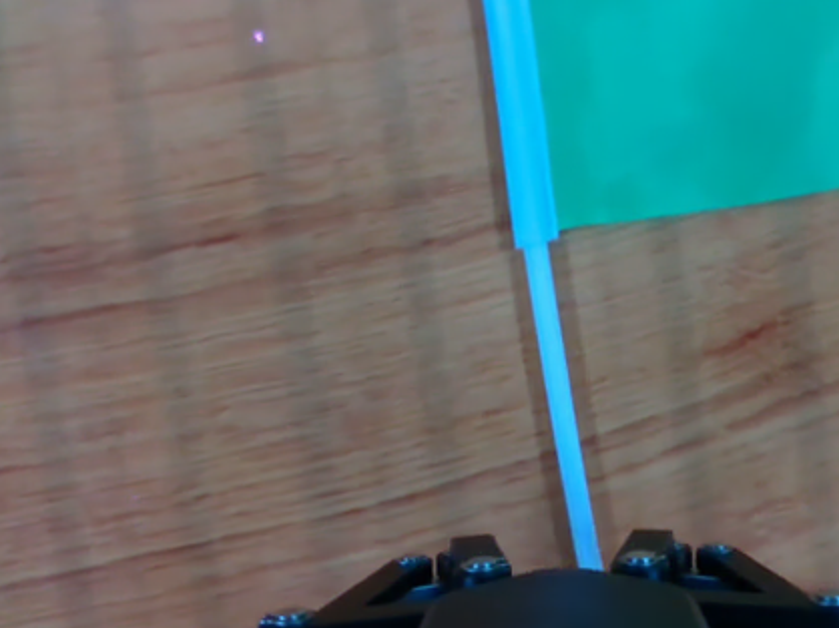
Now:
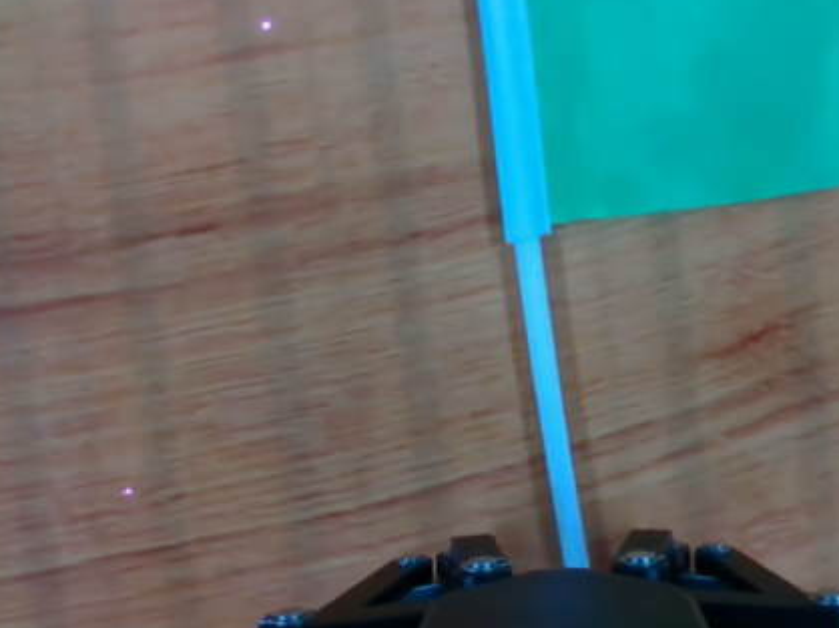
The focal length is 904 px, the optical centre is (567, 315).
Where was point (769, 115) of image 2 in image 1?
[763, 123]
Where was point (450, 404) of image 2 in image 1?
[464, 403]
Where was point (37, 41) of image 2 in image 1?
[60, 60]
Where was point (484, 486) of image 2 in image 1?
[497, 481]
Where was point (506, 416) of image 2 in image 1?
[518, 413]
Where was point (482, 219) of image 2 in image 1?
[492, 226]
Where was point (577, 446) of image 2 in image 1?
[586, 441]
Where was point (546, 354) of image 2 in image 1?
[555, 353]
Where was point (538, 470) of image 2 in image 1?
[550, 464]
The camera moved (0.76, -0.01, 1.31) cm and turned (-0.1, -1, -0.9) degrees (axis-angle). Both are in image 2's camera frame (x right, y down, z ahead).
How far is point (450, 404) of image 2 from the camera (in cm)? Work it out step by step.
Match in image 1: (464, 403)
Lens distortion: small
Without the rotation = (464, 403) rotated by (0.1, 1, 0.9) degrees = (479, 400)
Parallax in x = 479 − 450 = 29 px
Pixels from centre = 479 − 567 = -88 px
Depth = (focal length × move right − pixels from centre × move ahead) / parallax = (904 × 0.76 − (-88) × 1.31) / 29 = (687.04 − (-115.28)) / 29 = 802.32 / 29 = 27.7 cm
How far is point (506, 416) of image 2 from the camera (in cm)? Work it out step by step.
Match in image 1: (518, 413)
Lens distortion: small
Without the rotation = (518, 413) rotated by (0.1, 1, 0.9) degrees = (532, 411)
Parallax in x = 532 − 506 = 26 px
Pixels from centre = 532 − 567 = -35 px
Depth = (focal length × move right − pixels from centre × move ahead) / parallax = (904 × 0.76 − (-35) × 1.31) / 26 = (687.04 − (-45.85)) / 26 = 732.89 / 26 = 28.2 cm
